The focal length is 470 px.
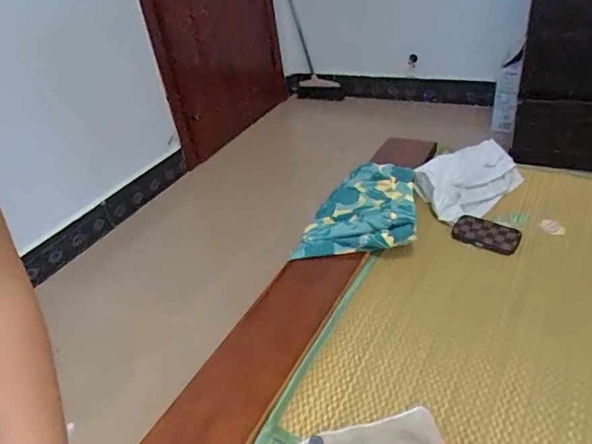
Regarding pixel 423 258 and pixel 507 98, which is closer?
pixel 423 258

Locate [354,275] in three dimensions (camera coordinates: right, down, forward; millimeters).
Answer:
(91, 83, 724)

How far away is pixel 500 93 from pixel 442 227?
1157 millimetres

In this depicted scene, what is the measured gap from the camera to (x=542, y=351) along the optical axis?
2.042 ft

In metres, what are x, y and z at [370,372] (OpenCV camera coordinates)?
(0.097, 0.197, 0.613)

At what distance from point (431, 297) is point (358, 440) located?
261 millimetres

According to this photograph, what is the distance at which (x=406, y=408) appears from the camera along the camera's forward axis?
568mm

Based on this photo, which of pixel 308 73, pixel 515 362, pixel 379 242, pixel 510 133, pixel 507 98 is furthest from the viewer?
pixel 308 73

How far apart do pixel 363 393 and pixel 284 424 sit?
0.358 feet

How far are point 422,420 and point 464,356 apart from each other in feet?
0.38

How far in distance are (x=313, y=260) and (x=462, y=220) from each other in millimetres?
281

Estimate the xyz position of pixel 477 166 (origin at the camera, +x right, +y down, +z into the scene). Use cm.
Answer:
(33.4, -10.2, 85.9)

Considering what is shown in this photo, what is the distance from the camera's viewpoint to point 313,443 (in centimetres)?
52.7

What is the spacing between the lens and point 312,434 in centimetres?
54.1

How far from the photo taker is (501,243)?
771 millimetres

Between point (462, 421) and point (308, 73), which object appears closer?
point (462, 421)

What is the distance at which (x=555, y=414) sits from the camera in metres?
0.54

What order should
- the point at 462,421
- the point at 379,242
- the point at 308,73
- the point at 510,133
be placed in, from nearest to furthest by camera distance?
the point at 462,421
the point at 379,242
the point at 510,133
the point at 308,73

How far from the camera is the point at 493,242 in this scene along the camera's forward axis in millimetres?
774

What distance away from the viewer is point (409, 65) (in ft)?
6.61

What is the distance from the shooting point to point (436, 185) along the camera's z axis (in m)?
0.85

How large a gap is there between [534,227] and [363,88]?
150.1 cm

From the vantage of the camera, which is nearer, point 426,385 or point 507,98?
point 426,385
